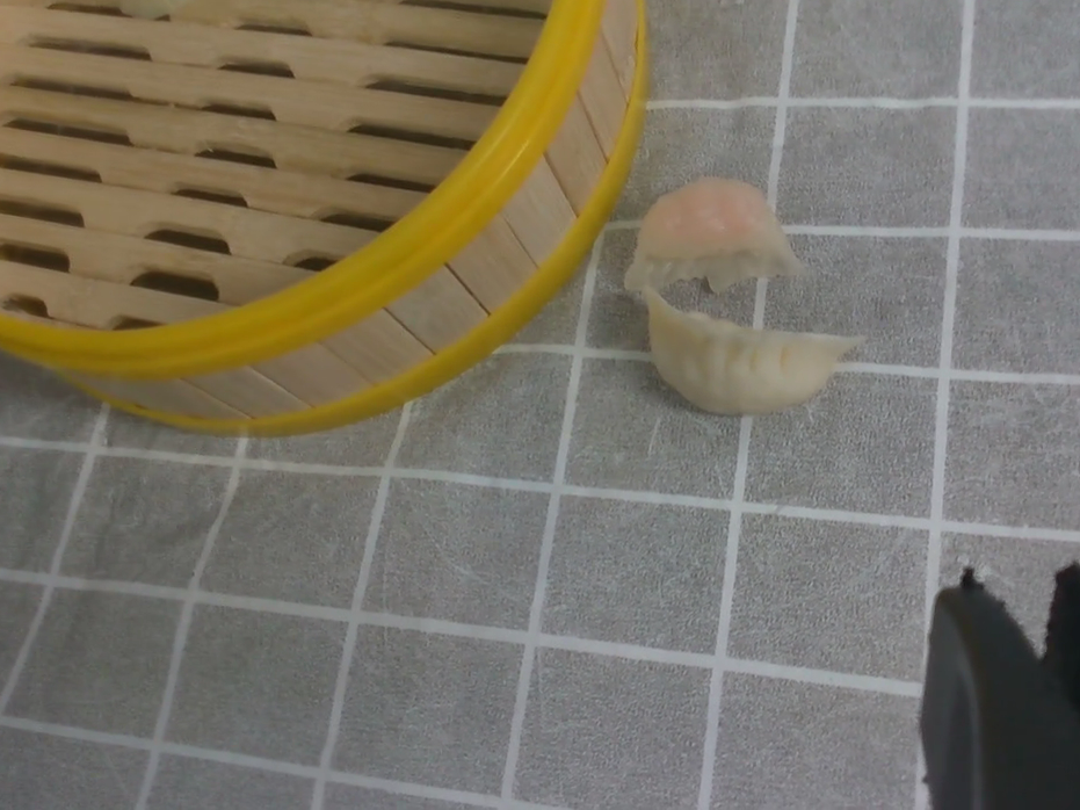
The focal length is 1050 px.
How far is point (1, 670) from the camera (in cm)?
30.7
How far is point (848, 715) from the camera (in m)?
0.247
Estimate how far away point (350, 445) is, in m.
0.305
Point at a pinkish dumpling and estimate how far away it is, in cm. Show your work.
Location: (714, 237)
Edges: (635, 252), (777, 220)
Apparent span = √((777 - 635)² + (252 - 220)²) = 146 px
True span ≈ 3.9 cm
Depth = focal length × true span / apparent span = 1050 × 3.9 / 146 = 28.0 cm
